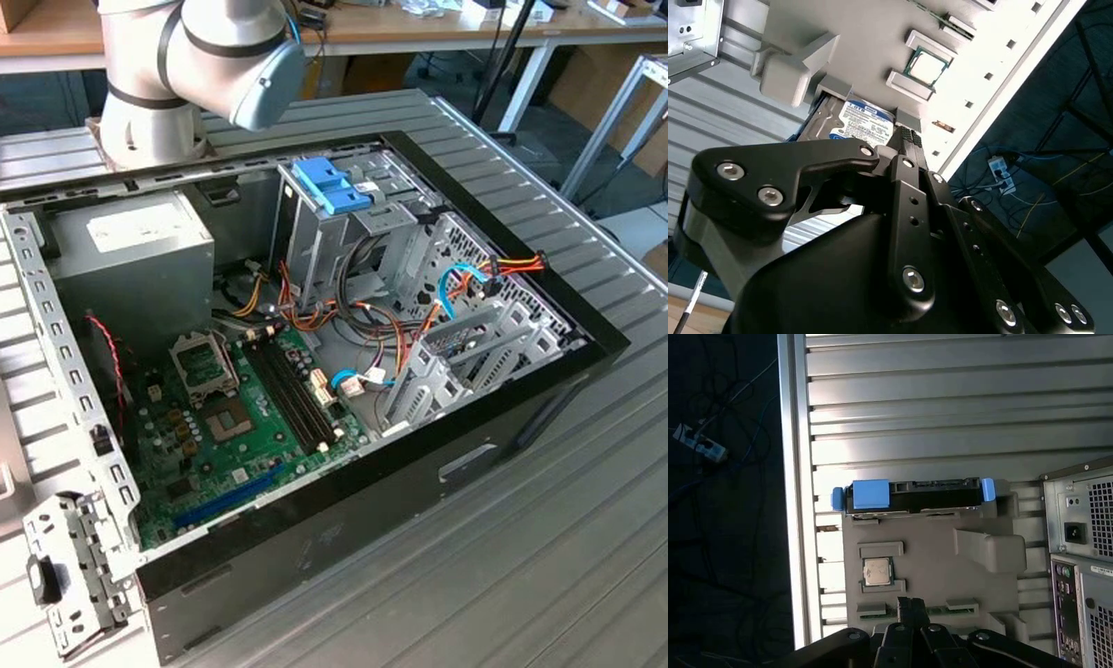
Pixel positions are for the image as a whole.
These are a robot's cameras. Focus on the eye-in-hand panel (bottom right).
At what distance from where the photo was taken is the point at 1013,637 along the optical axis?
0.326 meters

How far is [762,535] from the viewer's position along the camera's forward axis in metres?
1.175

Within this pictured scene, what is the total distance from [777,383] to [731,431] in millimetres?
293

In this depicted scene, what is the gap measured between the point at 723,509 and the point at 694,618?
1.564 ft

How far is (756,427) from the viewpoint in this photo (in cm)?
119.3

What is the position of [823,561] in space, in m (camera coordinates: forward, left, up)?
(0.361, 0.088, -0.074)

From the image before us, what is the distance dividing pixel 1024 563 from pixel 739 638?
1.322 m

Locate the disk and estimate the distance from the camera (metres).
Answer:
(911, 494), 0.203 metres

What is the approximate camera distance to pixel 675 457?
1161 mm

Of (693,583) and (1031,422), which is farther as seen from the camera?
(693,583)

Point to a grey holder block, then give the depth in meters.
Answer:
(1004, 553), 0.212 meters

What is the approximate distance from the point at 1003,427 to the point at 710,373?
1341mm

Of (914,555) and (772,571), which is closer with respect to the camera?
(914,555)

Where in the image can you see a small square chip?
(876,571)

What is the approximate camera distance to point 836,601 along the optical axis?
1.162 ft

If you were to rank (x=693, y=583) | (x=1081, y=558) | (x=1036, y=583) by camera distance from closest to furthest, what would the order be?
(x=1081, y=558)
(x=1036, y=583)
(x=693, y=583)

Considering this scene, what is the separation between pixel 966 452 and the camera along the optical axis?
36.2 cm

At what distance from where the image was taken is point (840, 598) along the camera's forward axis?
0.354 metres

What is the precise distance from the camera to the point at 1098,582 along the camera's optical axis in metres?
0.268

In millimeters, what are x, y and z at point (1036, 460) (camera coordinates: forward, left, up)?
(363, -194, 58)
